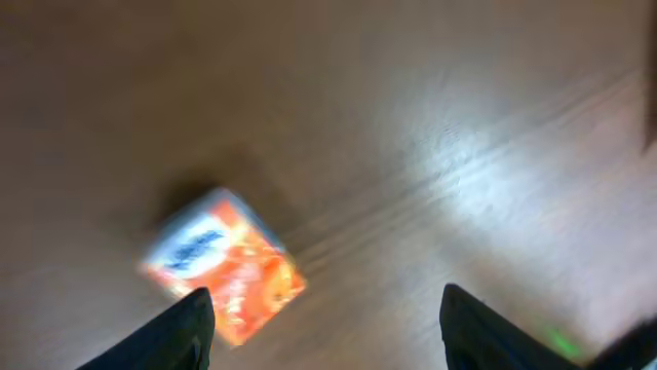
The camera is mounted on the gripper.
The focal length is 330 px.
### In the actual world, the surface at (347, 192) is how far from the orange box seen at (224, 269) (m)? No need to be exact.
That's roughly 0.09 metres.

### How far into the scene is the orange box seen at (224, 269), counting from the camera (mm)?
Somewhere near 177 millimetres.

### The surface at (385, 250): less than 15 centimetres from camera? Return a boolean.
False

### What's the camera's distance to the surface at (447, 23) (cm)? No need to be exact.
The camera is 21 centimetres from the surface at (447, 23).

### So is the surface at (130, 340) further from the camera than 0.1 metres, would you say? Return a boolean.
False

